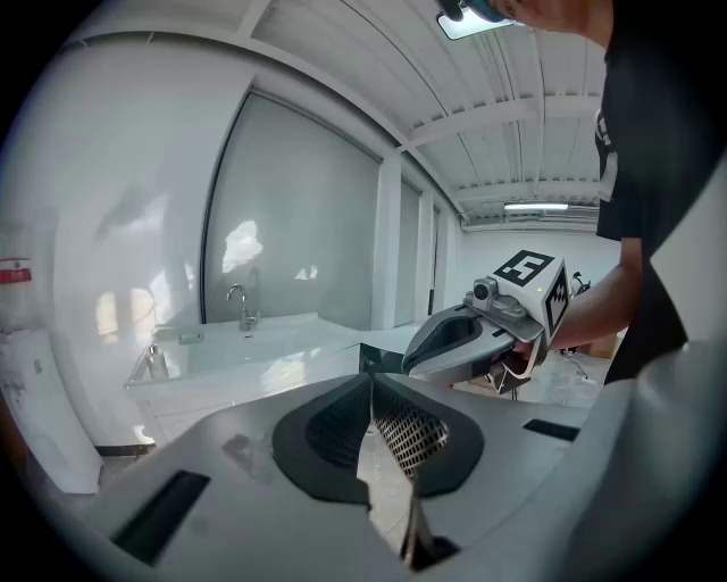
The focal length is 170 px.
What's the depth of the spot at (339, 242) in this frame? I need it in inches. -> Estimated at 58.9in.
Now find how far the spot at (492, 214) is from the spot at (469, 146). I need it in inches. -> It comes to 90.3in.
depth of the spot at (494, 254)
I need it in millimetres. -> It's about 3240mm away.
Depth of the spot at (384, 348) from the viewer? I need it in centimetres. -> 99.5cm.
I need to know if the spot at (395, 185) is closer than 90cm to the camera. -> no
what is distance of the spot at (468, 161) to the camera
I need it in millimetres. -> 1875mm, roughly.
